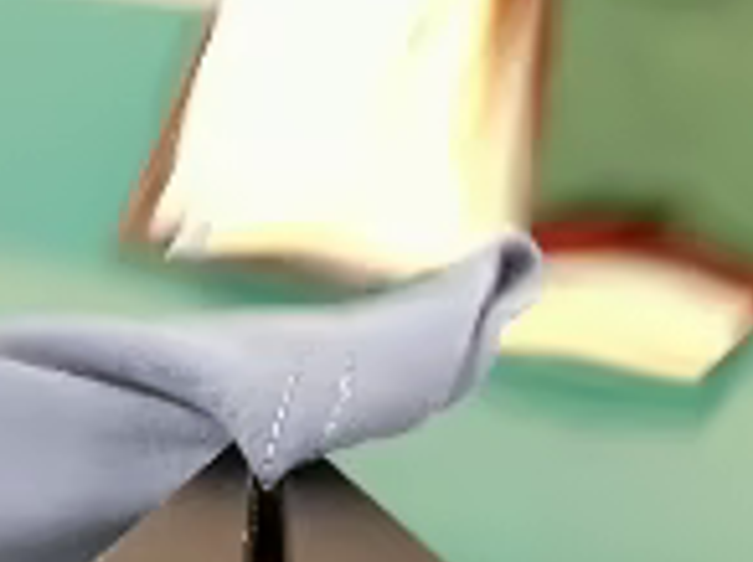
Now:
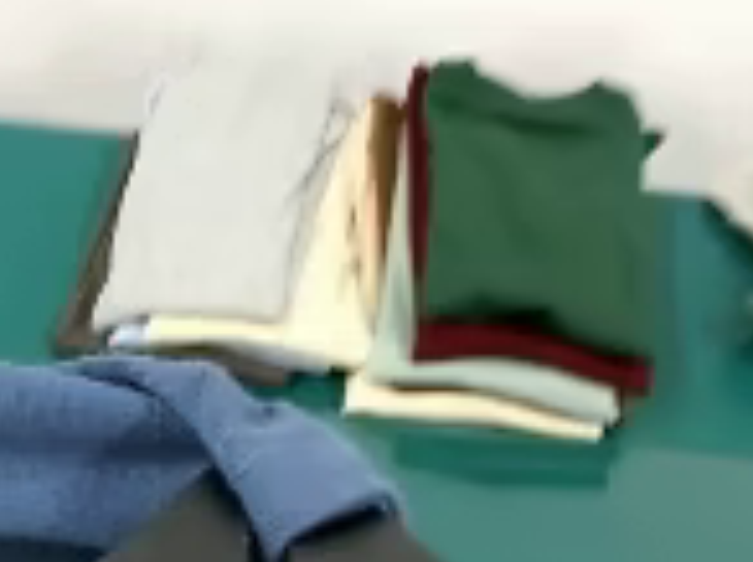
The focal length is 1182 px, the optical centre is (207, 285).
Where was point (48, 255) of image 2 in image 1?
[116, 145]
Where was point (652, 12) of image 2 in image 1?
out of view
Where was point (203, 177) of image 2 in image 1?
[288, 64]
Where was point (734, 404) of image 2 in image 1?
out of view
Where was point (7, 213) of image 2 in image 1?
[73, 99]
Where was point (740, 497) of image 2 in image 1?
out of view
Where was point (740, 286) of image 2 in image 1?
out of view
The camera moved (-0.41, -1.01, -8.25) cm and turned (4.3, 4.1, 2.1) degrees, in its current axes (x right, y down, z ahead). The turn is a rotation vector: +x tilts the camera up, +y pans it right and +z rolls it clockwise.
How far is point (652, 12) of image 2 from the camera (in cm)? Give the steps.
Match in image 1: out of view, so can't triangulate
Estimated depth ≈ 99.8 cm
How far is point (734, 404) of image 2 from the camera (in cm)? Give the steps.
Match in image 1: out of view, so can't triangulate
Estimated depth ≈ 85.4 cm
